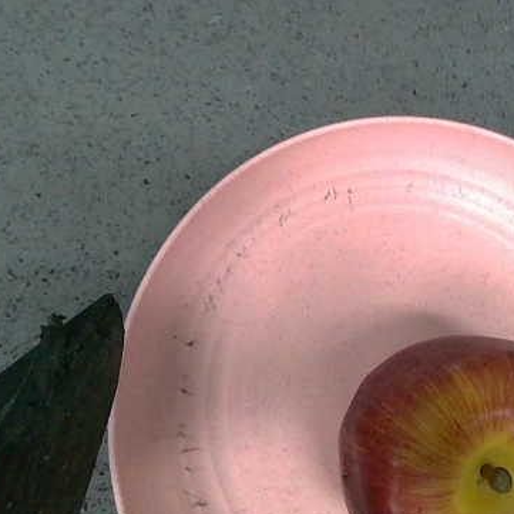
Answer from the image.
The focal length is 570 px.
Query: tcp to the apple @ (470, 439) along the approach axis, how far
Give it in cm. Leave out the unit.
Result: 2.3
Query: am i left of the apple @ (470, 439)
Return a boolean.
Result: true
